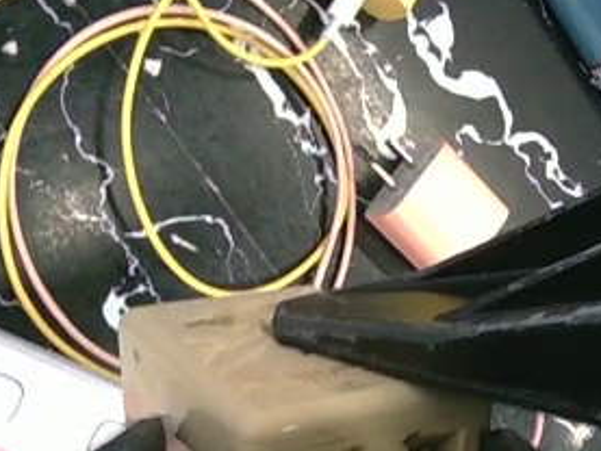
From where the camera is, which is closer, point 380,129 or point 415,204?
point 415,204

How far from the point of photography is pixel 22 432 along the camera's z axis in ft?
0.891

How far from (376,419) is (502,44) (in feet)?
0.932

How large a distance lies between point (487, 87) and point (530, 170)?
43 mm

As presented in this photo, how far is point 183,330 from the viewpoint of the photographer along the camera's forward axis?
157mm

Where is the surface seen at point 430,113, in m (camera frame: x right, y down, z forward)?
(0.055, -0.047, 0.365)

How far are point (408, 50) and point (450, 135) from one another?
1.56 inches

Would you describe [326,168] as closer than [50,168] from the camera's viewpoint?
No

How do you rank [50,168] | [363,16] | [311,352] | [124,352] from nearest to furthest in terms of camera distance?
1. [311,352]
2. [124,352]
3. [50,168]
4. [363,16]

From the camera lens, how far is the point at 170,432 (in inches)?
5.75

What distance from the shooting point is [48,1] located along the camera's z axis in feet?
1.005

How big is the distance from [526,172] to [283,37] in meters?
0.127

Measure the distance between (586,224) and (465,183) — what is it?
186 mm

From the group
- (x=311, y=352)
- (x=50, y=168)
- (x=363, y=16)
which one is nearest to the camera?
(x=311, y=352)

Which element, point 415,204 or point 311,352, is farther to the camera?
point 415,204

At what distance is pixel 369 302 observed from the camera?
14.9 centimetres

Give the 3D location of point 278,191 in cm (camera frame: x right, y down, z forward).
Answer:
(-0.8, -1.3, 33.8)

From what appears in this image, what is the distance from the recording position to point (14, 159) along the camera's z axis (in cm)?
29.8

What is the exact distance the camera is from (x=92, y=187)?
31.1cm

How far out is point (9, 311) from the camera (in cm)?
29.9

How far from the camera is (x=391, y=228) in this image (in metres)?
0.338

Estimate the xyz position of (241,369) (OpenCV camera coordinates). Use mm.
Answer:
(-10, 24, 137)

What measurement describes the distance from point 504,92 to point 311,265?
0.398 ft
